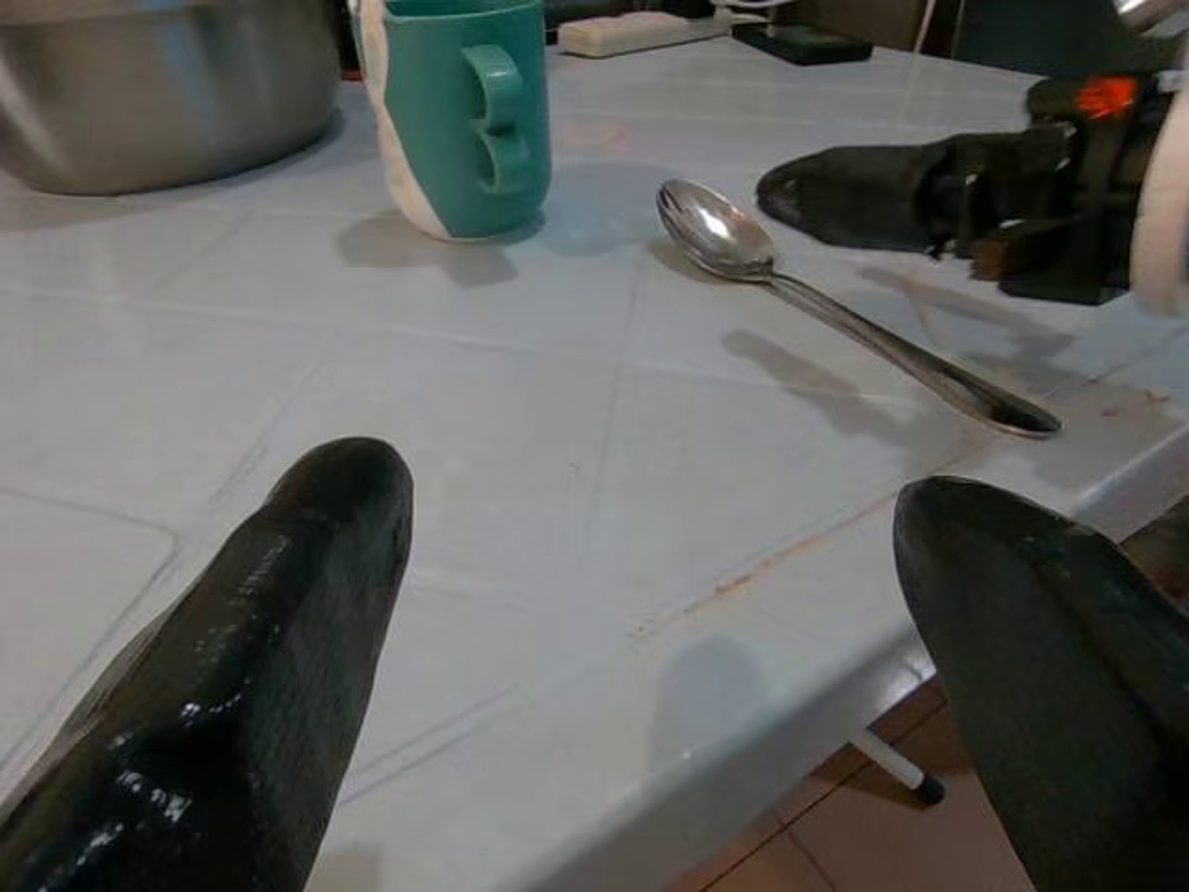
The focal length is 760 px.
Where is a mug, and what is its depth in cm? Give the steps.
Pixel: (456, 114)
Opposite edges: (376, 122), (549, 113)
Span in the image = √((549 − 376)² + (122 − 113)²) = 173 px
True span ≈ 7.1 cm
Depth = focal length × true span / span in the image = 760 × 7.1 / 173 = 31.2 cm
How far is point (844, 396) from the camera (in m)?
0.238
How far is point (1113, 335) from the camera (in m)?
0.261
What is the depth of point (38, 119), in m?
0.387
